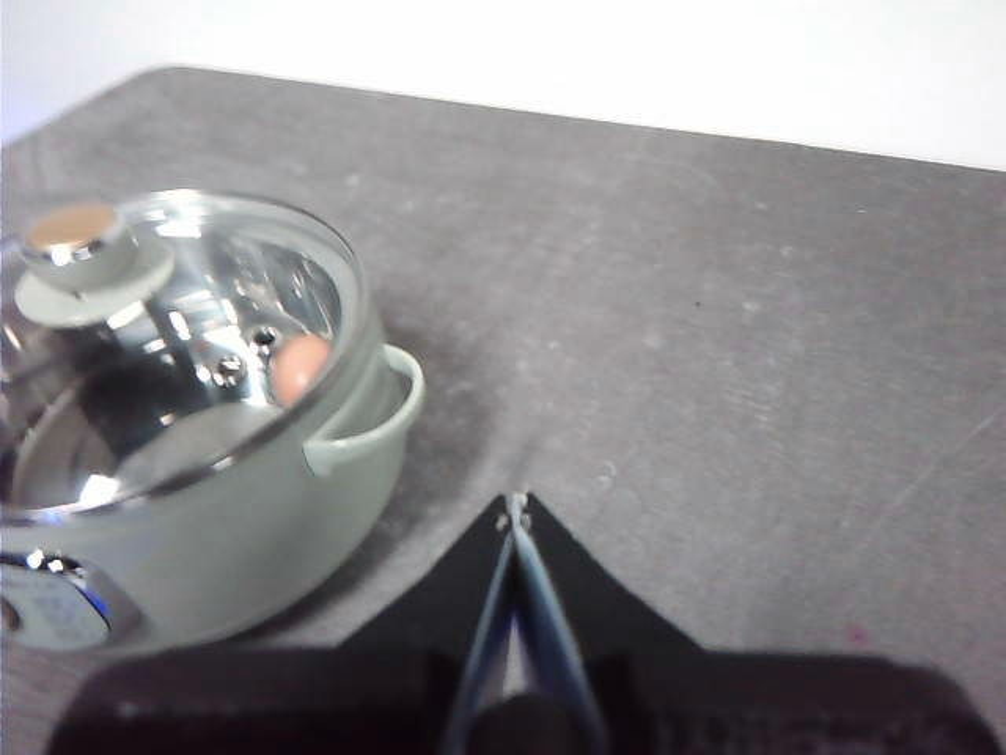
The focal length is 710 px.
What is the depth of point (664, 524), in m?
0.417
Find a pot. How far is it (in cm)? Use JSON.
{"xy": [206, 474], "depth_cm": 28.5}
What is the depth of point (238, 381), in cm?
44.9
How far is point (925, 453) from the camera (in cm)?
44.3
